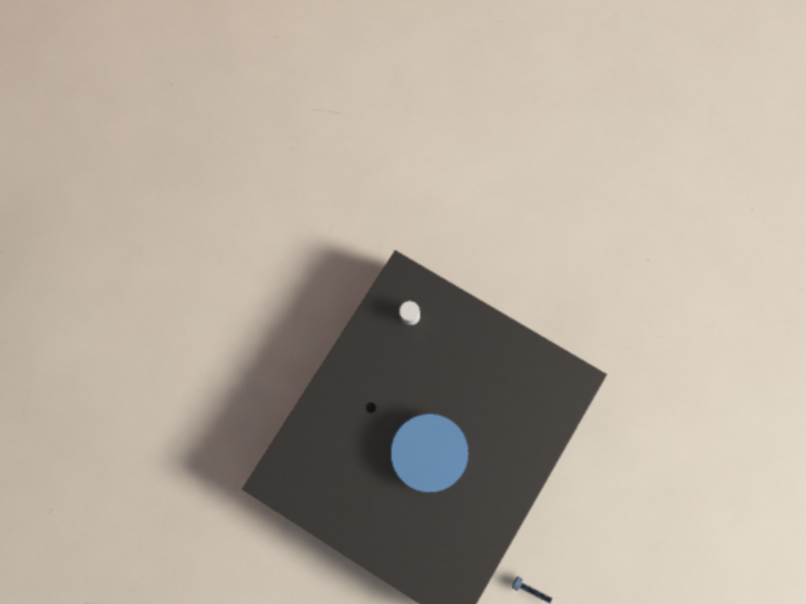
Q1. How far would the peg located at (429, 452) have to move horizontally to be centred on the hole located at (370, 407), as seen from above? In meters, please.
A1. 0.03

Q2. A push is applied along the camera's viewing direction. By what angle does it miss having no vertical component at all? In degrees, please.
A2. 77

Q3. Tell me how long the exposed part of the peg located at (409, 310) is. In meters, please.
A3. 0.01

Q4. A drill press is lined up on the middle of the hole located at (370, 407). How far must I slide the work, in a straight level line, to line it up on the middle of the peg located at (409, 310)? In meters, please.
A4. 0.04

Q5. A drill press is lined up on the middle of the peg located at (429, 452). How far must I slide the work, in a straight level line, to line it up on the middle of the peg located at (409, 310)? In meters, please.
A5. 0.06

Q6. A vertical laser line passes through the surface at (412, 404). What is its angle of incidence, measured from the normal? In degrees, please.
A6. 0

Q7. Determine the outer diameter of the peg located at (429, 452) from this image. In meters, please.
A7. 0.03

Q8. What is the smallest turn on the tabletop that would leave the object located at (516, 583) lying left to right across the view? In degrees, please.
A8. 27

